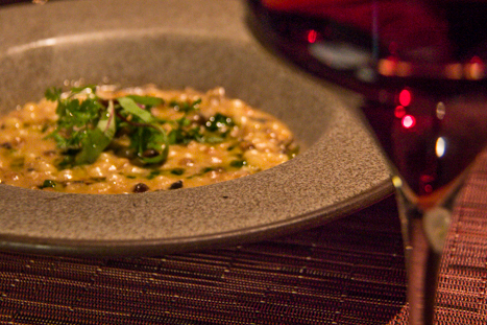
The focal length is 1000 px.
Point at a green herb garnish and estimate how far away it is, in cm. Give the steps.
Pixel: (124, 125)
Endpoints: (57, 123), (228, 130)
Size in pixels = √((228 − 57)² + (130 − 123)²) = 171 px
Actual size ≈ 7.5 cm
Distance from the camera = focal length × actual size ÷ size in pixels = 1000 × 7.5 ÷ 171 = 43.9 cm
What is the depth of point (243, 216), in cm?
34.2
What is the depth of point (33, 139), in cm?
45.6
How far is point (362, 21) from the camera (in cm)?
29.3
